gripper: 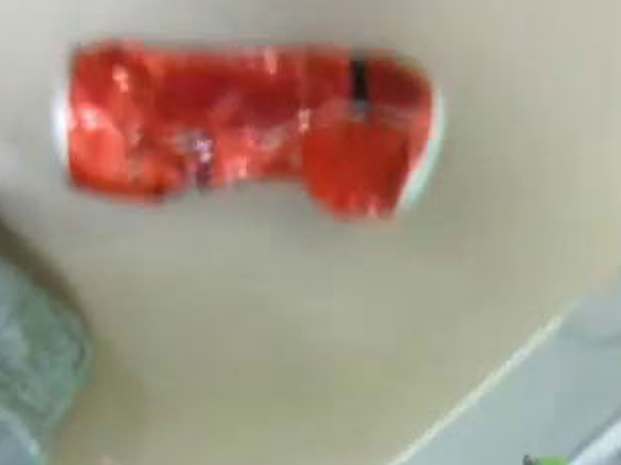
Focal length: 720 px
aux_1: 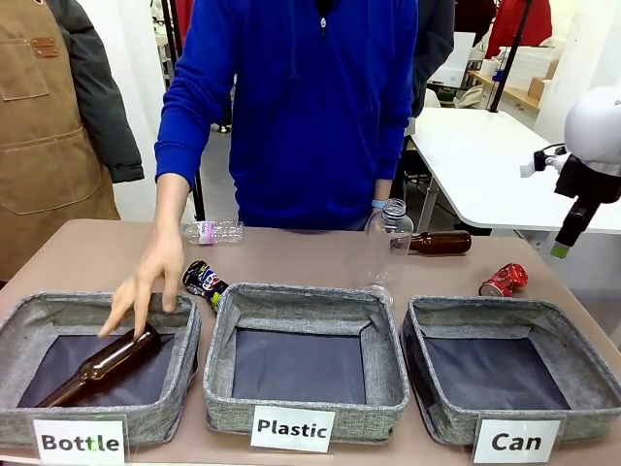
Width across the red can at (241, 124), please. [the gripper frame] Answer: About 4.6 cm, judging by the image.
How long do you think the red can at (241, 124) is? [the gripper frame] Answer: Somewhere around 12.1 cm.
